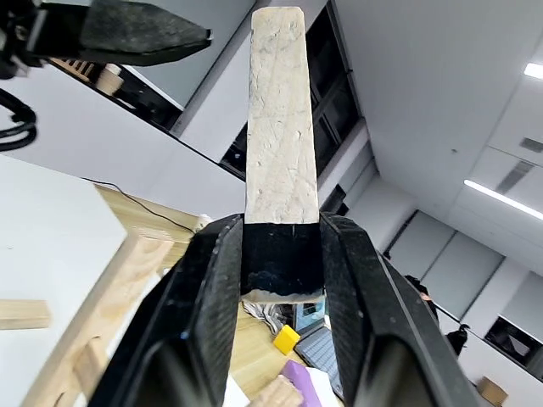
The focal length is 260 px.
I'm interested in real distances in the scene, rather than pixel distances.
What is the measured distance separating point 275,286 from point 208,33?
116mm

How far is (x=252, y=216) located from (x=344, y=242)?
0.039 metres

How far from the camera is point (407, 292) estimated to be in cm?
5.9

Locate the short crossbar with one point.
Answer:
(279, 127)

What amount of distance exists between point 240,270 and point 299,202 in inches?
1.32

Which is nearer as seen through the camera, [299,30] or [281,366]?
[299,30]

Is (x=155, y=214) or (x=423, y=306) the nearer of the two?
(x=423, y=306)

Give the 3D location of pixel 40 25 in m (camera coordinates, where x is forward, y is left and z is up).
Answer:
(0.124, 0.118, 0.093)

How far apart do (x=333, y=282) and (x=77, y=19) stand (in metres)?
0.168

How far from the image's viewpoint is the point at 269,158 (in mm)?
104

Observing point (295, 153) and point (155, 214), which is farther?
point (155, 214)

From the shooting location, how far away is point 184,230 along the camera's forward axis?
1.120 m

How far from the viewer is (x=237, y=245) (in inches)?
3.28

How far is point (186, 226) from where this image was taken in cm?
115.9

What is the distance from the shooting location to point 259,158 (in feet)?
0.340

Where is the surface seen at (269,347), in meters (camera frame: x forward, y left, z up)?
(0.682, 0.018, -0.356)

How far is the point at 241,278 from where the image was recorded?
0.304ft

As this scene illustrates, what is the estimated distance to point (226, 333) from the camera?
69 mm
